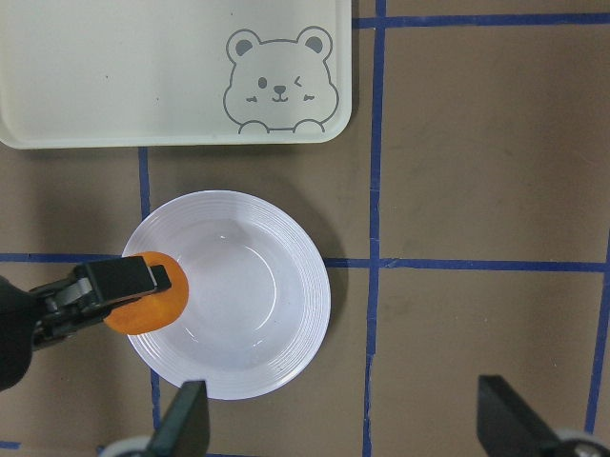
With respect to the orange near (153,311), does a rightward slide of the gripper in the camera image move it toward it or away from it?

Away from it.

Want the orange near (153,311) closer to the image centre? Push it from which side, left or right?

Left.

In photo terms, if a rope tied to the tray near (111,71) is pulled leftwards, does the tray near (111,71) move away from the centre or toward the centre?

Away from the centre.

